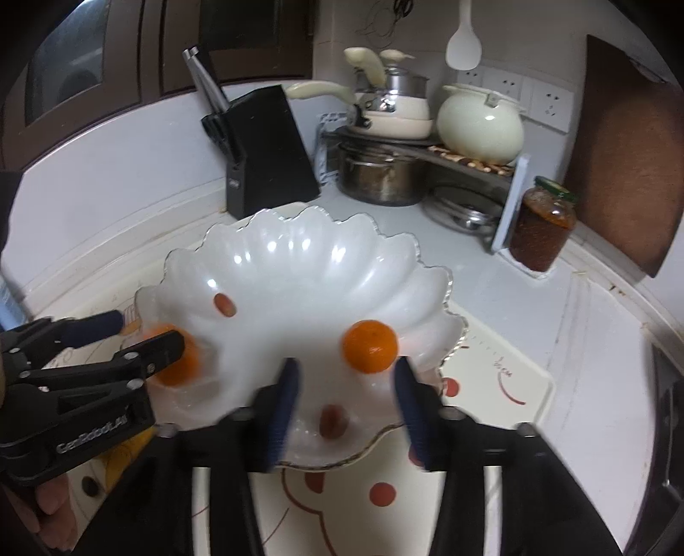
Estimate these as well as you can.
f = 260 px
If I drew a straight line from the surface at <543, 170> to the surface at <357, 106>, how long would it be? Approximately 38.6 centimeters.
Is the surface at <361, 350> nearer than 9 centimeters to the camera or not? Nope
Depth-wise, which is further back, the surface at <330, 250> or the surface at <440, 196>? The more distant is the surface at <440, 196>.
